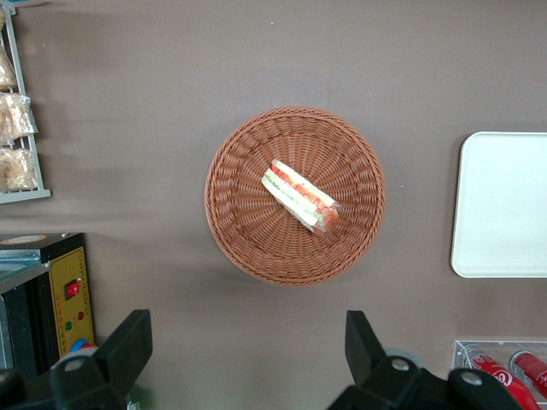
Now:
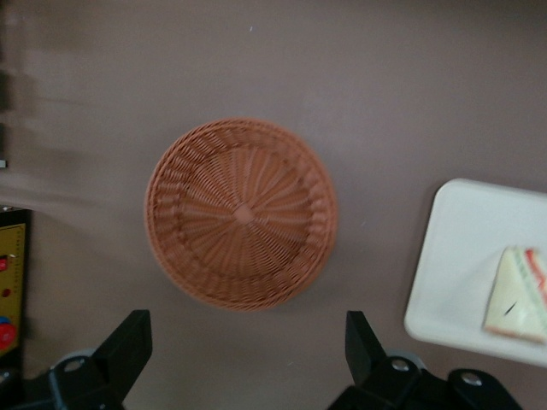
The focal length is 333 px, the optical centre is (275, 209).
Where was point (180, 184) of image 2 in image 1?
[231, 181]
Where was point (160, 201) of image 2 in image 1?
[218, 198]
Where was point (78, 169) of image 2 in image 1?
[124, 184]
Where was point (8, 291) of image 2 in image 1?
[82, 314]
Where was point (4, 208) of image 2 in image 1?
[63, 235]
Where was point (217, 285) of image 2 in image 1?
[283, 267]
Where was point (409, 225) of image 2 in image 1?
[443, 179]
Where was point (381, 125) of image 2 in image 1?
[405, 93]
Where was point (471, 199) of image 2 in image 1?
[492, 146]
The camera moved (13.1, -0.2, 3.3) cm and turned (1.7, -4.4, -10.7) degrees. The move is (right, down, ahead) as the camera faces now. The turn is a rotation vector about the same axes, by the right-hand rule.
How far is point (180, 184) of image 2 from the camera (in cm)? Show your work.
Match in image 1: (231, 181)
Lens distortion: small
With the camera's turn undone = (231, 181) rotated by (-1.7, 4.4, 10.7) degrees = (262, 186)
Disparity in x = 262 - 180 = 82 px
Pixels from centre = 262 - 275 = -13 px
Depth = (focal length * move right - pixels from centre * move ahead) / disparity = (333 * 13.1 - (-13) * 3.3) / 82 = (4362.3 - (-42.9)) / 82 = 4405.2 / 82 = 53.7 cm
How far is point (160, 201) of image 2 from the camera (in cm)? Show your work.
Match in image 1: (218, 198)
Lens distortion: small
With the camera's turn undone = (218, 198) rotated by (-1.7, 4.4, 10.7) degrees = (246, 200)
Disparity in x = 246 - 160 = 86 px
Pixels from centre = 246 - 275 = -29 px
Depth = (focal length * move right - pixels from centre * move ahead) / disparity = (333 * 13.1 - (-29) * 3.3) / 86 = (4362.3 - (-95.7)) / 86 = 4458 / 86 = 51.8 cm
